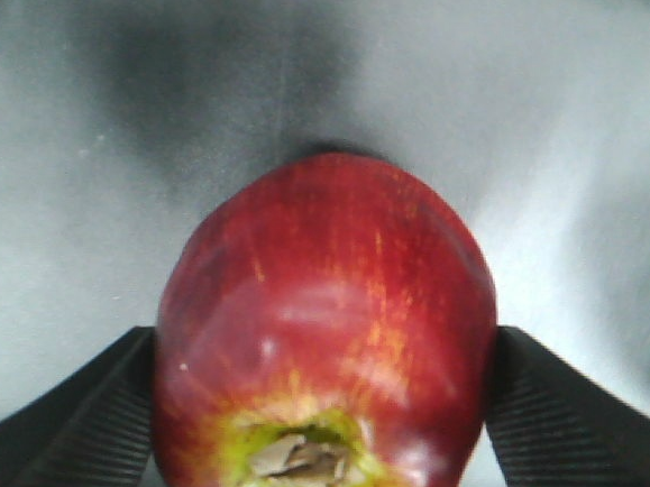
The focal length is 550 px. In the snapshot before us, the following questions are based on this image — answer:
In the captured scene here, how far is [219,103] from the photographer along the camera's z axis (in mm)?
155

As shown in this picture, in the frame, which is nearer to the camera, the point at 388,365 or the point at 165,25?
the point at 388,365

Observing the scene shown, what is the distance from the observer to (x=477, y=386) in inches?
4.04

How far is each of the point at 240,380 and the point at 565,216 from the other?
0.117 meters

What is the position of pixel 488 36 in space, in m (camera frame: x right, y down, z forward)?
(0.044, -0.055, 0.147)

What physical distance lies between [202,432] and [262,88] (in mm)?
94

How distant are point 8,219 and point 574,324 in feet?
0.589

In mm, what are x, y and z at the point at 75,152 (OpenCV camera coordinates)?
(-72, -27, 162)

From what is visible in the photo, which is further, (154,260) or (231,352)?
(154,260)

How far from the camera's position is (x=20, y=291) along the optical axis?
18.0 cm

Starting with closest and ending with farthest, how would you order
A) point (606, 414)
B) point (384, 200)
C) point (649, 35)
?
point (606, 414) → point (384, 200) → point (649, 35)

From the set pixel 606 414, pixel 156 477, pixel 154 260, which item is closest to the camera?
pixel 606 414

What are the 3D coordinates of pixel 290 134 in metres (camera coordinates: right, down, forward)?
(-0.010, -0.031, 0.158)

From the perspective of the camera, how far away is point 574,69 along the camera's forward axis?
5.89 inches

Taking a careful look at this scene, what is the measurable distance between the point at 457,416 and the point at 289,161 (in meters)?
0.090

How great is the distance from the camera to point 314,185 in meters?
0.112

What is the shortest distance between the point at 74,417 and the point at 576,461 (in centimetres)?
7.3

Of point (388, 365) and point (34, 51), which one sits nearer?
point (388, 365)

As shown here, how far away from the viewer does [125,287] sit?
7.04 inches

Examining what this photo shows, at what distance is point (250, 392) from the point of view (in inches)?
3.63

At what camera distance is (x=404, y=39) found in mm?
148

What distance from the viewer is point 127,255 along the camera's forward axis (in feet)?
0.572

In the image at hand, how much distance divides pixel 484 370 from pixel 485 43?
0.089 meters
